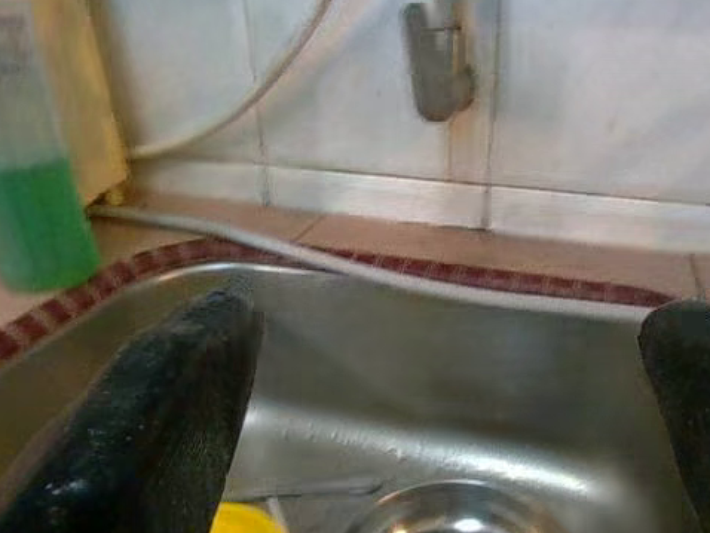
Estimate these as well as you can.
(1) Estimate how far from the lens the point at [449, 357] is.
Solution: Looks like 0.408 m.
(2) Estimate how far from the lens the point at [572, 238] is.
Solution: Looks like 0.431 m.
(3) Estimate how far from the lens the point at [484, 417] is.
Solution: Looks like 0.420 m.
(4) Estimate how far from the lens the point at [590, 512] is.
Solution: Looks like 0.380 m.
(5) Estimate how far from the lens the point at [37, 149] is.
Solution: Looks like 0.363 m.
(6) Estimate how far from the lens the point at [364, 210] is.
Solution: Looks like 0.486 m.
